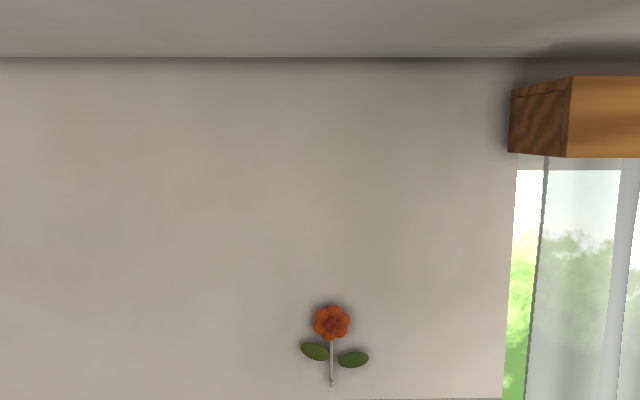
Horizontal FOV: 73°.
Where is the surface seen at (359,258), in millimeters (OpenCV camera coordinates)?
(66, 98, 726)

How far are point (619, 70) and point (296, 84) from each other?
20.21 inches

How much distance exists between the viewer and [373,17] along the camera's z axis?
1.443 feet

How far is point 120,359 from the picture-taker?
29.34 inches

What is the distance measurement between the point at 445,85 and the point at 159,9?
446mm

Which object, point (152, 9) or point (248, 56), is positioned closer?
point (152, 9)

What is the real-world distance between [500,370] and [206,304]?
526 millimetres

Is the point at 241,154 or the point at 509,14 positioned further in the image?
the point at 241,154

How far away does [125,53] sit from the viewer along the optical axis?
0.635m

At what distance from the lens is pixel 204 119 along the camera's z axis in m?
0.686

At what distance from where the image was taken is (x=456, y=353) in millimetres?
755

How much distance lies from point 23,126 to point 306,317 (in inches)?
21.64

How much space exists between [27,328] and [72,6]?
58.4 cm

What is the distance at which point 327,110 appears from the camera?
2.255ft

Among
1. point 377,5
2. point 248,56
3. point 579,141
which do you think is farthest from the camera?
point 248,56

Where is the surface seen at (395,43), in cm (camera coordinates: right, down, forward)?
(9.9, -20.6, 56.8)

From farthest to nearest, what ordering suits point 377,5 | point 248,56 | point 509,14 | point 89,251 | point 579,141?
point 89,251 → point 248,56 → point 579,141 → point 509,14 → point 377,5

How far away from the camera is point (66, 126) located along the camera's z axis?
683 millimetres

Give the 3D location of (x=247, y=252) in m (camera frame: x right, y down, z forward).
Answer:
(-0.121, 0.088, 0.720)

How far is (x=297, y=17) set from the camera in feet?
1.441

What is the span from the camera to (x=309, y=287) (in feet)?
2.401

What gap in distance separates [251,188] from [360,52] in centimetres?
27.1
